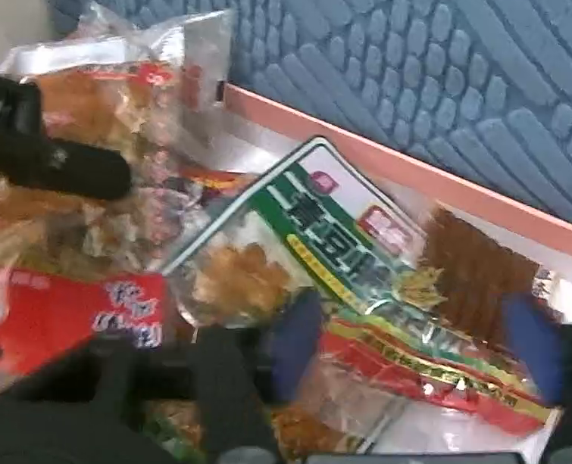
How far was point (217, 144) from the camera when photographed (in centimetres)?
24.4

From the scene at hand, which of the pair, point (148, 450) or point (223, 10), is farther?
point (223, 10)

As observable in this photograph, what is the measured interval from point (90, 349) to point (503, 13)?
0.151m

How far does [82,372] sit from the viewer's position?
0.286 feet

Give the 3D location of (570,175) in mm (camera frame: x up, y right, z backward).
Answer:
(21, 106, -188)

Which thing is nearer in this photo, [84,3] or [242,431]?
[242,431]

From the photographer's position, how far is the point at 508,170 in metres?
0.204

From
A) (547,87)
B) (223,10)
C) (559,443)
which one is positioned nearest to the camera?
(559,443)

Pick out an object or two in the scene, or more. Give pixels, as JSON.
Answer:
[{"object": "red-and-green sachet", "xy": [443, 372]}, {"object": "flat brown ribbed snack", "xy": [473, 274]}, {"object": "green-and-white packet", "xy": [322, 228]}]

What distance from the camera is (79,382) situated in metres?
0.086

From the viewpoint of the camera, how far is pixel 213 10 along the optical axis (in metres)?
0.229

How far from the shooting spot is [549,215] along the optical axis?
0.642ft

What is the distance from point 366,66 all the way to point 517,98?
6.0 centimetres

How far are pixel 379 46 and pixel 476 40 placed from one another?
0.039 metres

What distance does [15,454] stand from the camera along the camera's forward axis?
61 millimetres

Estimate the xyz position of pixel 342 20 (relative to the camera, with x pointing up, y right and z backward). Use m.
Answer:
(0.079, 0.019, -0.196)

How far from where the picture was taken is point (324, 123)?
23.5 centimetres

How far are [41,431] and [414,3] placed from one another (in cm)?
16.8
